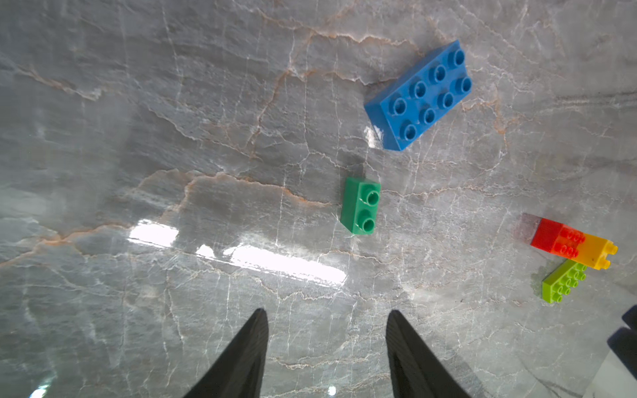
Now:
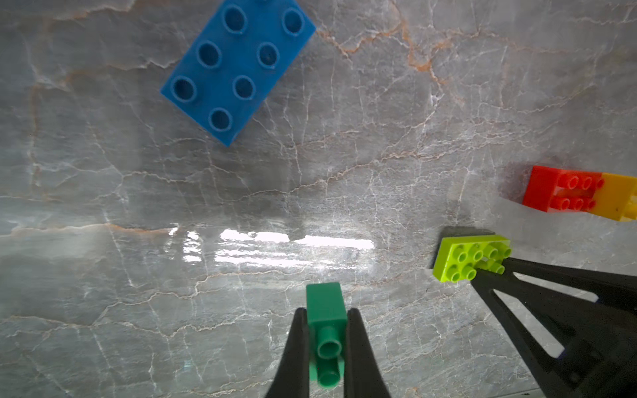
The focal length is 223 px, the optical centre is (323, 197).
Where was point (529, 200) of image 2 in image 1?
[537, 243]
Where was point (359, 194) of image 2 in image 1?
[443, 210]
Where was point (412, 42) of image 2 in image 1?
[499, 114]
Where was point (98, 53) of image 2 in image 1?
[331, 63]
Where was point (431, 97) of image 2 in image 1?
[500, 152]
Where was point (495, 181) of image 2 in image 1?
[519, 223]
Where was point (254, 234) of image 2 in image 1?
hidden
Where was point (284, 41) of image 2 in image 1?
[456, 94]
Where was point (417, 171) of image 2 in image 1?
[480, 202]
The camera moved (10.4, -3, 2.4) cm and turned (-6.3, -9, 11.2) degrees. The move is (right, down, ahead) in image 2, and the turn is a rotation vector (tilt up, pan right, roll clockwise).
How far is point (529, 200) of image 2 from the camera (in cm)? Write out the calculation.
Match in image 1: (537, 243)
Lens distortion: small
Corrected for the turn = (537, 243) rotated by (6.3, 9, -11.2) degrees = (619, 171)
Disparity in x = 619 - 529 = 90 px
Pixels from centre = 619 - 323 = 296 px
Depth = (focal length · move right - pixels from centre · move ahead) / disparity = (223 · 10.4 - 296 · 2.4) / 90 = (2319.2 - 710.4) / 90 = 1608.8 / 90 = 17.9 cm
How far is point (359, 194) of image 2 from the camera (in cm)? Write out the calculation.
Match in image 1: (443, 210)
Lens distortion: small
Corrected for the turn = (443, 210) rotated by (6.3, 9, -11.2) degrees = (491, 156)
Disparity in x = 491 - 359 = 132 px
Pixels from centre = 491 - 323 = 168 px
Depth = (focal length · move right - pixels from centre · move ahead) / disparity = (223 · 10.4 - 168 · 2.4) / 132 = (2319.2 - 403.2) / 132 = 1916 / 132 = 14.5 cm
